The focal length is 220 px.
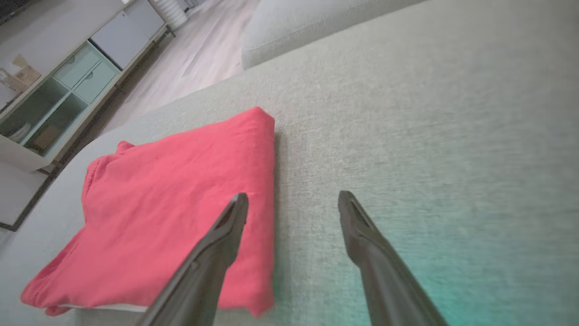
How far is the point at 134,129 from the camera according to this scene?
14.63 inches

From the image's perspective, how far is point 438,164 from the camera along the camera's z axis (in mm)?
122

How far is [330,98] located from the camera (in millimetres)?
187

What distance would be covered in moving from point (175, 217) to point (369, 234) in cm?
12.0

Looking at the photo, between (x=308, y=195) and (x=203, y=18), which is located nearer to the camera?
(x=308, y=195)

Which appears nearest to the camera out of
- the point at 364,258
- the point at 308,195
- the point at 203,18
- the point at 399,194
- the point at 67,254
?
the point at 364,258

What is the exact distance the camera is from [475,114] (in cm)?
12.8

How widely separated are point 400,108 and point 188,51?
228.2 centimetres

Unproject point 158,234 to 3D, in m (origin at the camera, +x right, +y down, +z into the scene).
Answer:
(-0.086, 0.035, 0.144)

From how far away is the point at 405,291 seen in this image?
0.061 m

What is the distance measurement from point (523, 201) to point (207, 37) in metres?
2.362

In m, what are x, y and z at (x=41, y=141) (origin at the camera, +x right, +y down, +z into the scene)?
(-1.773, -0.281, 1.505)

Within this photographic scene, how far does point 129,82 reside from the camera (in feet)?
7.380

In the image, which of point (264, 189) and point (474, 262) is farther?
point (264, 189)

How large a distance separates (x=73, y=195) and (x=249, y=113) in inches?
13.93

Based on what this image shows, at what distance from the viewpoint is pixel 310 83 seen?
0.212 meters

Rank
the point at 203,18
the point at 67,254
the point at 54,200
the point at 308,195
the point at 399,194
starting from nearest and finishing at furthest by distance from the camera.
the point at 399,194 < the point at 308,195 < the point at 67,254 < the point at 54,200 < the point at 203,18

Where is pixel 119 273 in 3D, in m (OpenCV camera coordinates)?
(-0.113, 0.061, 0.144)

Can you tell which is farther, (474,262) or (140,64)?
(140,64)

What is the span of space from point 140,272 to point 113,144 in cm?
34.9

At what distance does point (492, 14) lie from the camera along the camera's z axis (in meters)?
0.170

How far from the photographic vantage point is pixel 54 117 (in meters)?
1.543

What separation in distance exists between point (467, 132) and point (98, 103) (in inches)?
93.53
